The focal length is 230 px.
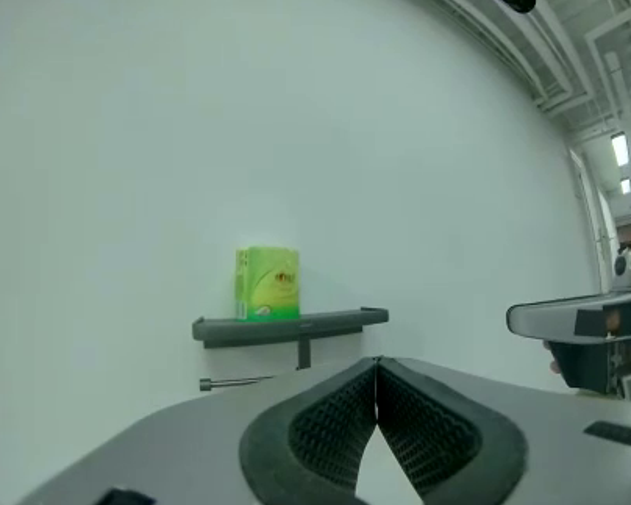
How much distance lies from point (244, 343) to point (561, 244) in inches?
64.87

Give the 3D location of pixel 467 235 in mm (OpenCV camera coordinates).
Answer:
(442, -49, 594)

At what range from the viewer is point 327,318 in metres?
0.331

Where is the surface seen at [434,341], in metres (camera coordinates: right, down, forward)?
(0.278, 0.221, 0.499)

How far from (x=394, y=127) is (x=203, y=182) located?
0.478 metres

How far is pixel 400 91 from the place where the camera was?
1.937 ft

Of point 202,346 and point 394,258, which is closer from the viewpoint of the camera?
point 202,346

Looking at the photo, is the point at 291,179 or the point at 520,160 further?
the point at 520,160

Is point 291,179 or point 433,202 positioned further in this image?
point 433,202

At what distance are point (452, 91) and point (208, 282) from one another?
1.016m

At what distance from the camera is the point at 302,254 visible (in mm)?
431

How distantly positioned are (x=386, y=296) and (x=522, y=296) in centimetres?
65.6

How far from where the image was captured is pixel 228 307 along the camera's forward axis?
14.92 inches

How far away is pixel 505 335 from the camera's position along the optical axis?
1.961 ft

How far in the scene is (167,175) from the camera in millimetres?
373

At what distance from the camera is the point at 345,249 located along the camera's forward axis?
1.510 feet

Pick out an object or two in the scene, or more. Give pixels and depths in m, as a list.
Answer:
- pack (267, 282): 0.317 m

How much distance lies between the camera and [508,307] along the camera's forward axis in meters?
0.623
